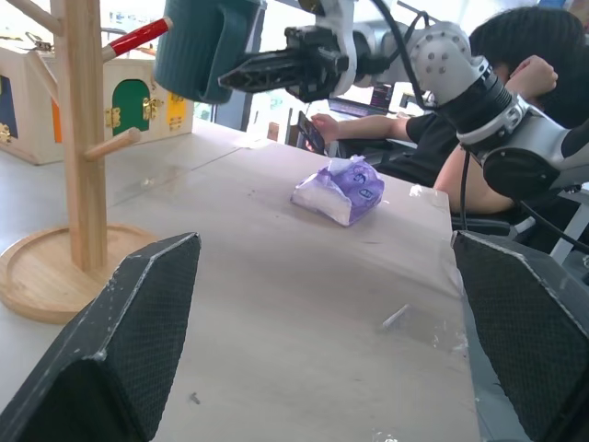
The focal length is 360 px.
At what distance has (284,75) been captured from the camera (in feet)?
0.95

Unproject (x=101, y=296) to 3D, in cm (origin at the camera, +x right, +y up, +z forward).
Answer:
(-3.5, -1.3, 6.6)

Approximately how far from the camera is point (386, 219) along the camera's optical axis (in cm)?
49.7

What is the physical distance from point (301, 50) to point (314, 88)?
31 mm

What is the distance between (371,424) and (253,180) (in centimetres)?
37.2

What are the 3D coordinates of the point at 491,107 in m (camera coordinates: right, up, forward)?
(0.175, 0.104, 0.319)

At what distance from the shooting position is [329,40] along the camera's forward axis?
286mm

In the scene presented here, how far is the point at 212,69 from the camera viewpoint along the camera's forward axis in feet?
0.94

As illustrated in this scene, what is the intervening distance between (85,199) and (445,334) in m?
0.30

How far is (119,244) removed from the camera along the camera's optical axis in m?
0.31

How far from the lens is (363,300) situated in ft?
1.07

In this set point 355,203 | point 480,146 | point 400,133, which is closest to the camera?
point 480,146

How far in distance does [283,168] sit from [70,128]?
1.313ft

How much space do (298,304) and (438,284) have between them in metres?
0.16

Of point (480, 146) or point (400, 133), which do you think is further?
point (400, 133)

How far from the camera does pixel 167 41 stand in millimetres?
286

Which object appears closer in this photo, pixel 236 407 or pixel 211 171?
pixel 236 407

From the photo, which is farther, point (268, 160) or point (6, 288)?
point (268, 160)

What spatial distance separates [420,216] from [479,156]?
0.630 feet

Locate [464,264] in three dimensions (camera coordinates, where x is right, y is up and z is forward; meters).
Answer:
(0.046, -0.011, 0.098)

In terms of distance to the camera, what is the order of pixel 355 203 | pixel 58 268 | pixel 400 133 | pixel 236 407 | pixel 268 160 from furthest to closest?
pixel 400 133 > pixel 268 160 > pixel 355 203 > pixel 58 268 > pixel 236 407

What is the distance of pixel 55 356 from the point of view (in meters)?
0.06

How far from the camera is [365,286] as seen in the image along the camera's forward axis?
347 millimetres
